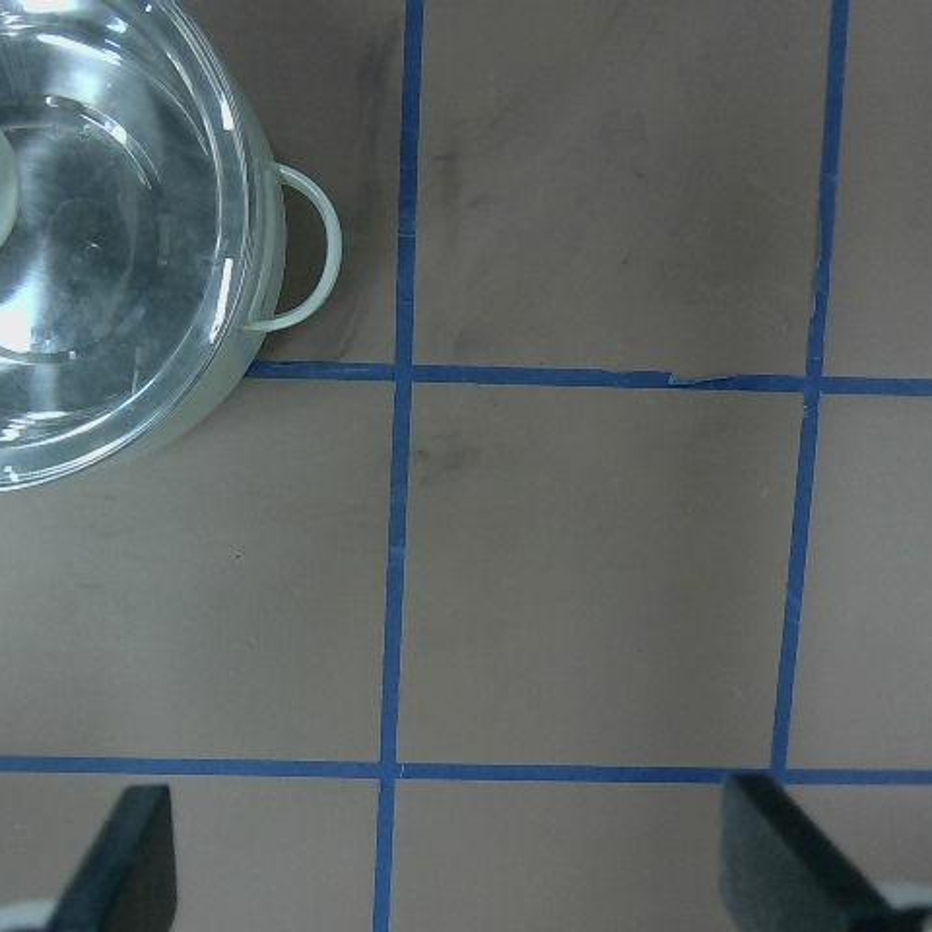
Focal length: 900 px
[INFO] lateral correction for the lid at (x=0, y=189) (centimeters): 15.2 left
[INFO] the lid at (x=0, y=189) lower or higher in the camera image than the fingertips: higher
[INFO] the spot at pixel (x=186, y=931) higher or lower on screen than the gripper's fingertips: lower
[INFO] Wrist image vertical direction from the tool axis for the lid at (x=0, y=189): up
